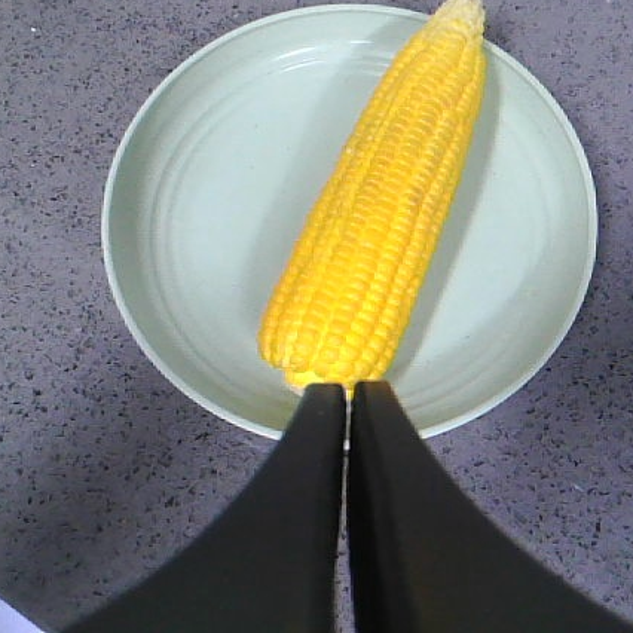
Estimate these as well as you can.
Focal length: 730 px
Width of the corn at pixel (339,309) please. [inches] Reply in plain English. The corn at pixel (339,309) is approximately 1.8 in in width.
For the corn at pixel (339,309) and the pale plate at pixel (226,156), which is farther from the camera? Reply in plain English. Between the pale plate at pixel (226,156) and the corn at pixel (339,309), the one that lies farther from the camera is the pale plate.
